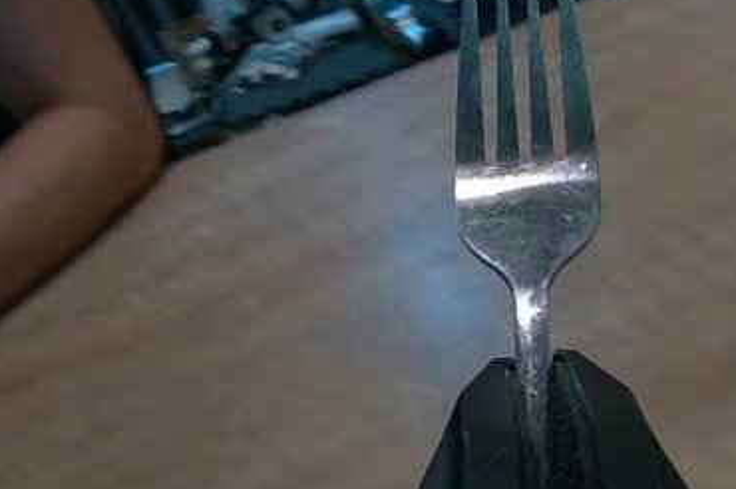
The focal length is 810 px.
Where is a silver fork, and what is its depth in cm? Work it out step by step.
Pixel: (528, 207)
Endpoints: (459, 212), (599, 202)
Span in the image = √((599 - 459)² + (212 - 202)²) = 140 px
Real span ≈ 2.2 cm
Distance = focal length · real span / span in the image = 810 · 2.2 / 140 = 12.7 cm
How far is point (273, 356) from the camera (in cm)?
28.8
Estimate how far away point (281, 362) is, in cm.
28.2
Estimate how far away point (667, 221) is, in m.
0.28
